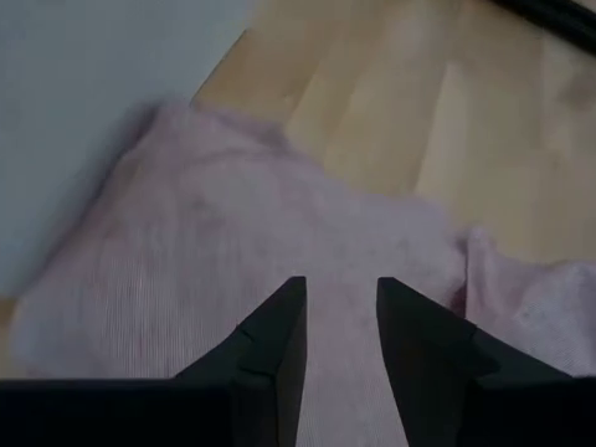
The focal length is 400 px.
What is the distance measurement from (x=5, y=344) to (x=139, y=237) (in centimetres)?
12.8

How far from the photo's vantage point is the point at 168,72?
25.4cm

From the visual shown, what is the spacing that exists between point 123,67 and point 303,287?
15.6 cm

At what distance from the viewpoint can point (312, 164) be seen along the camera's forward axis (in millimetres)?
213

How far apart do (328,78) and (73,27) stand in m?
0.29

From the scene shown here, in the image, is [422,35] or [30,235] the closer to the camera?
[30,235]

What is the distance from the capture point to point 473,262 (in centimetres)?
24.7

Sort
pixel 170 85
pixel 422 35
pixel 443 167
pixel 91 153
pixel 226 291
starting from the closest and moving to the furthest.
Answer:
pixel 226 291, pixel 91 153, pixel 170 85, pixel 443 167, pixel 422 35

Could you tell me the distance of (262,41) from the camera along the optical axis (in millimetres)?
398

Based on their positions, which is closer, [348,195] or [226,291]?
[226,291]

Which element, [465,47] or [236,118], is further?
[465,47]

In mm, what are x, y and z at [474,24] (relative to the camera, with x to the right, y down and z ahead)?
(236, -266, 530)

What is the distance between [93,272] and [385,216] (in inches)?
5.55

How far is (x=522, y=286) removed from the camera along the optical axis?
0.22 m

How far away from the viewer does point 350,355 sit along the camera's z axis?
168mm

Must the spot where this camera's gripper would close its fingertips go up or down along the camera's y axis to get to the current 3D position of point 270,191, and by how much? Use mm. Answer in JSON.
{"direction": "up", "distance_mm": 35}

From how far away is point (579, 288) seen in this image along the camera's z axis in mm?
212

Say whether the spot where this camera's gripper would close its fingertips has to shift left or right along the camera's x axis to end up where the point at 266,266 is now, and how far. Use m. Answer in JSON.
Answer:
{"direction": "left", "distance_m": 0.026}

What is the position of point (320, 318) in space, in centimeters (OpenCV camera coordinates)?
(1.0, 4.0, 16.9)

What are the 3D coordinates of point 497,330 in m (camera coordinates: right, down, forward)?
(0.107, 0.058, 0.212)

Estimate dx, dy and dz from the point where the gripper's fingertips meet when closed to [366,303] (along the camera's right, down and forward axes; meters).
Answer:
(0.019, 0.016, 0.074)

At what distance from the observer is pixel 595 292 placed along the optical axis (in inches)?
8.27

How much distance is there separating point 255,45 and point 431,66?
0.21 meters

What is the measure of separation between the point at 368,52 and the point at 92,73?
33.6cm

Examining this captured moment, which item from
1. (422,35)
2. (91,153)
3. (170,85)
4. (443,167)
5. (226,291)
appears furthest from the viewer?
(422,35)

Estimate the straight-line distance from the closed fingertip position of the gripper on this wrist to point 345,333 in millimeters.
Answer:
68

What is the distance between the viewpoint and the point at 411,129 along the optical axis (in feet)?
1.32
